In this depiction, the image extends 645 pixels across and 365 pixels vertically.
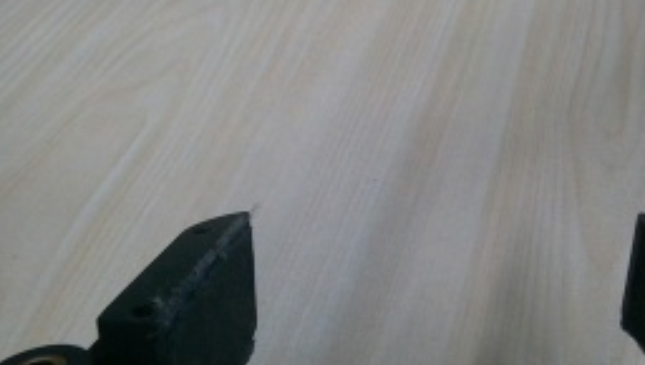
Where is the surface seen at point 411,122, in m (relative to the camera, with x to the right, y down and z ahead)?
(0.032, -0.021, 0.191)

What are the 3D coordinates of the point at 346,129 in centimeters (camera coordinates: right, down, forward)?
(0.9, -1.8, 19.3)

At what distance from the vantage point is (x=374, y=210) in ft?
0.561

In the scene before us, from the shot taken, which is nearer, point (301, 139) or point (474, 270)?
point (474, 270)

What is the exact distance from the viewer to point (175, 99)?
0.697 ft

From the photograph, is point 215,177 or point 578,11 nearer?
point 215,177

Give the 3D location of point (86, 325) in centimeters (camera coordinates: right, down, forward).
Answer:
(-6.6, 4.1, 16.2)

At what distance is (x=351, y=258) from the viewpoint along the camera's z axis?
16.2 centimetres

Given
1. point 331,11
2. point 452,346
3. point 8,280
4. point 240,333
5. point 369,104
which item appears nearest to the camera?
point 240,333

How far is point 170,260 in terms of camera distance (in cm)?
8.4

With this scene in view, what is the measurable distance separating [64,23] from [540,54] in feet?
0.644

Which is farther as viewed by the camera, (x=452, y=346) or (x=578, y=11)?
(x=578, y=11)

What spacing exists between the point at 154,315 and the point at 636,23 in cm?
21.3

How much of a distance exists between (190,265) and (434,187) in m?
0.107

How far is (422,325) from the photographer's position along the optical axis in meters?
0.146

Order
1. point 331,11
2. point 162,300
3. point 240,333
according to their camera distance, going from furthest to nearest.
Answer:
1. point 331,11
2. point 240,333
3. point 162,300

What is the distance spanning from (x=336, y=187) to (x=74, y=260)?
8.3 cm

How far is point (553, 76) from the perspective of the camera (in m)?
0.194

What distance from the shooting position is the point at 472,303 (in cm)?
14.8

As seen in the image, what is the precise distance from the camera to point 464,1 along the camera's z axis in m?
0.226

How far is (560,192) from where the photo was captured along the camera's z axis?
165 mm

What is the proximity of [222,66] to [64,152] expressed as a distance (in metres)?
0.064
